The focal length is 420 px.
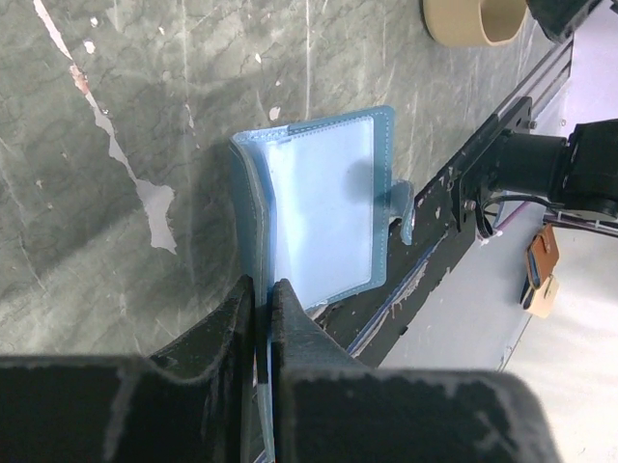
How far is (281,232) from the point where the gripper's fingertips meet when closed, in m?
0.049

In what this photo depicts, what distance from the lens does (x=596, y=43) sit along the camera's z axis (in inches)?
23.91

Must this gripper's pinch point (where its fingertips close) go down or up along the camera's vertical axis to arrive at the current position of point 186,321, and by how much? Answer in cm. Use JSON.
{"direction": "down", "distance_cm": 2.7}

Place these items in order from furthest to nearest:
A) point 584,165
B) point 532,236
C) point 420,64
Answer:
point 532,236
point 584,165
point 420,64

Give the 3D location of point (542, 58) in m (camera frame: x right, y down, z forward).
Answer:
(0.292, -0.218, 0.539)

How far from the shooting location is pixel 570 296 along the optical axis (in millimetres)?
990

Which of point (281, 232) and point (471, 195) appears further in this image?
point (471, 195)

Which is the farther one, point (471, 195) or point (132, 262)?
point (471, 195)

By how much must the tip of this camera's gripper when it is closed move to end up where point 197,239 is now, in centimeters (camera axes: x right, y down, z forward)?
(-3.9, -1.4, 5.2)

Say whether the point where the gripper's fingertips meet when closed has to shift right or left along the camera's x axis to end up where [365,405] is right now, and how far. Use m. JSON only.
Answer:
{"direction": "right", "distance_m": 0.020}

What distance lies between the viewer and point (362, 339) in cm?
34.3

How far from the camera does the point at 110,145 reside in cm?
15.8

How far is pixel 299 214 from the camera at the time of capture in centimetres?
19.6

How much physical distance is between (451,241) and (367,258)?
237 millimetres

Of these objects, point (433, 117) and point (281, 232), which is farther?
point (433, 117)

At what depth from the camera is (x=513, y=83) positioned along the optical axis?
1.581ft

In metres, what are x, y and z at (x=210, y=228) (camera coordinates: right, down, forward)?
(-0.050, -0.002, 0.205)

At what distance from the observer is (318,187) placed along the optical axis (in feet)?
0.643

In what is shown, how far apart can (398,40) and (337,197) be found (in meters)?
0.151

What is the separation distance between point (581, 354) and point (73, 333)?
117.0cm

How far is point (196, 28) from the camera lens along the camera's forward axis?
174mm

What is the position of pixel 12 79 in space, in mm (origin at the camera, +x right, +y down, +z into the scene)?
(-97, -50, 129)

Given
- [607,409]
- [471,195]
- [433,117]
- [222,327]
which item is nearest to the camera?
[222,327]

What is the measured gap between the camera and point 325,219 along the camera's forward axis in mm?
206

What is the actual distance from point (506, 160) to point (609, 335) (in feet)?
2.539

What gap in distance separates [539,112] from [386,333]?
405 millimetres

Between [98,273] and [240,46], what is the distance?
12.1 centimetres
